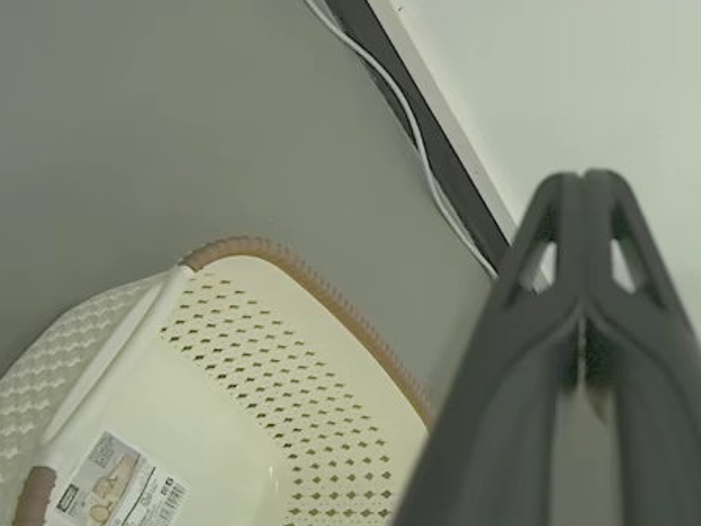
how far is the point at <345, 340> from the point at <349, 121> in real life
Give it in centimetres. Estimated: 28.2 centimeters.
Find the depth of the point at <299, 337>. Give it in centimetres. 51.4 centimeters or so.
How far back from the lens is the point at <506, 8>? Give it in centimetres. Estimated at 65.1 centimeters.
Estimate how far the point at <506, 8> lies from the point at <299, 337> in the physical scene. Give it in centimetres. My estimate is 34.3 centimeters.
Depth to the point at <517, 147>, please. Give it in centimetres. Roughly 75.8 centimeters from the viewpoint.
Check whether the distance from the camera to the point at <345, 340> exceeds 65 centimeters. No.
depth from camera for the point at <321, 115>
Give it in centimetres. It's about 69.9 centimeters away.
